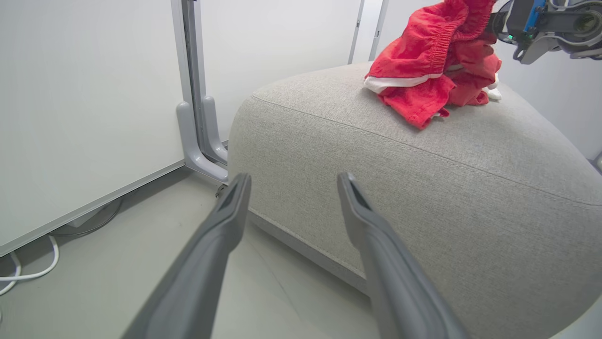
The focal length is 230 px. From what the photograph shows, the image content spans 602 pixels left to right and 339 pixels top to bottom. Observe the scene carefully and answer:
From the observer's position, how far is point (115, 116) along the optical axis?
46.5cm

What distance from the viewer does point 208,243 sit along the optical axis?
0.070 m

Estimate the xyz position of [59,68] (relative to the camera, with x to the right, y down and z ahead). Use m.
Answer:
(-0.407, -0.159, 0.361)

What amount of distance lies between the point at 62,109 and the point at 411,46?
0.579 m

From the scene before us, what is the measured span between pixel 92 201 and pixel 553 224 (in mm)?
754

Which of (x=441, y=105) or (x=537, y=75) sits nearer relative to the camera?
(x=441, y=105)

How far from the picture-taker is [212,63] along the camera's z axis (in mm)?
626

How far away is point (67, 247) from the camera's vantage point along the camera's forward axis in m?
0.467

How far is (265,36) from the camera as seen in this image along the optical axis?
75.0cm

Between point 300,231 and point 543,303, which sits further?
point 300,231

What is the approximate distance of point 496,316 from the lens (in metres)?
0.261

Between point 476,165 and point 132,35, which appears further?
point 132,35

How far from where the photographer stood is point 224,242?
75 mm

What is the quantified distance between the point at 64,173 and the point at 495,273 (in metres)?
0.701

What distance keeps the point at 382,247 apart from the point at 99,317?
0.535 metres

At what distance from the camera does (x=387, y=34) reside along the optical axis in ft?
4.149

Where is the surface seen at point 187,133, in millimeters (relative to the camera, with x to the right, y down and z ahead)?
(-316, -83, 633)
